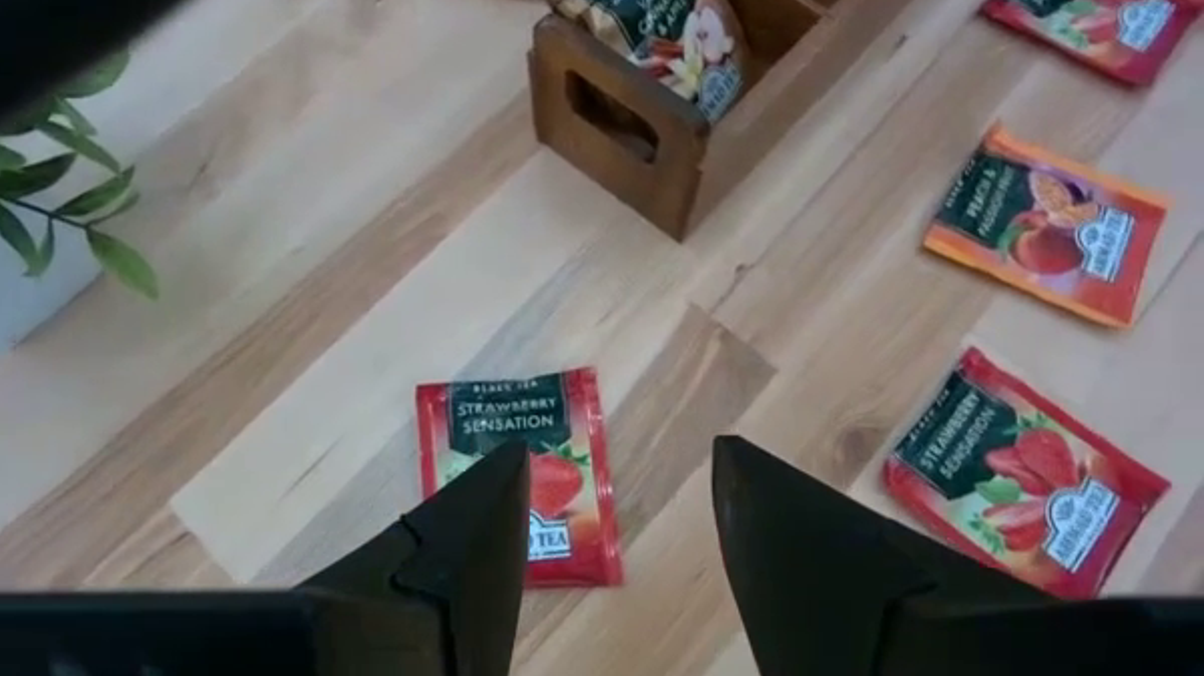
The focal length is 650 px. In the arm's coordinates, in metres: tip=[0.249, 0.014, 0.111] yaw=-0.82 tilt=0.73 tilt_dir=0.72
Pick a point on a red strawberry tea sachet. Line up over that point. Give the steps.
Red strawberry tea sachet: at (558, 480)
Spot straight below the gripper: (589, 542)
Error right in the picture ≈ -0.011 m
Error up in the picture ≈ 0.021 m
Picture right, in the arm's axes = (cos(yaw), sin(yaw)) = (cos(-0.82), sin(-0.82)) = (0.682, -0.731)
Picture up, in the arm's axes = (-sin(yaw), cos(yaw)) = (0.731, 0.682)
Move = error right * picture right + error up * picture up = -0.011 * (0.682, -0.731) + 0.021 * (0.731, 0.682) = (0.008, 0.022) m
Target = tip + move = (0.249, 0.014) + (0.008, 0.022) = (0.257, 0.036) m
Length of the move = sqrt(0.008^2 + 0.022^2) = 0.023 m
Lined up to begin with (within 0.02 m)? 0.023 >= 0.02, so no
